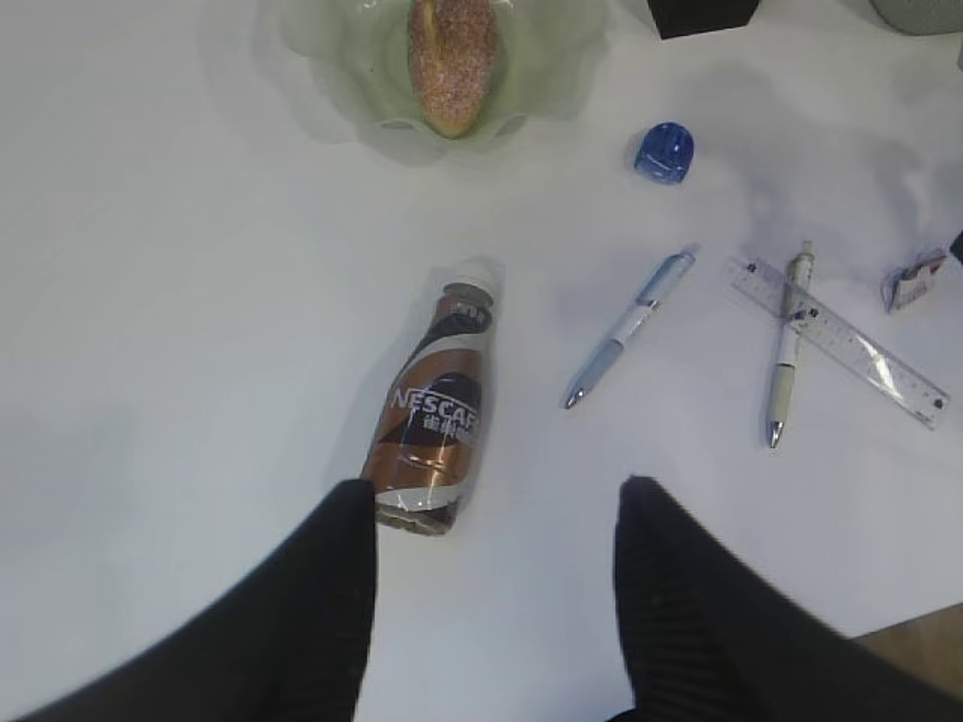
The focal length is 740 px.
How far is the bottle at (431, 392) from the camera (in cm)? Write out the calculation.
True span ≈ 5.4 cm
Opposite edges: (395, 381), (483, 409)
Span in the image = √((483 − 395)² + (409 − 381)²) = 92 px
Distance = focal length × true span / span in the image = 740 × 5.4 / 92 = 43.4 cm
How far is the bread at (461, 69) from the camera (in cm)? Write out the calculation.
True span ≈ 5.5 cm
Opposite edges: (410, 69), (492, 69)
Span in the image = 492 − 410 = 82 px
Distance = focal length × true span / span in the image = 740 × 5.5 / 82 = 49.6 cm
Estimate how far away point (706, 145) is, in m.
0.539
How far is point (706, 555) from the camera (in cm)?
9.2
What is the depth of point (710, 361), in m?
0.486
